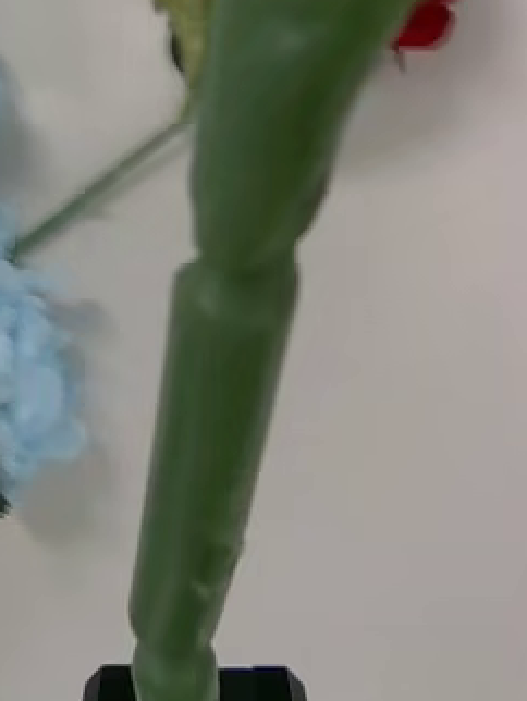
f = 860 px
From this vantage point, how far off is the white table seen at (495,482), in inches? 14.4
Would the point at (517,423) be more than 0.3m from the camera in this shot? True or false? True.
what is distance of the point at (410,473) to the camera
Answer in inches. 14.7
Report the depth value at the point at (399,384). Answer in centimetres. 37.1
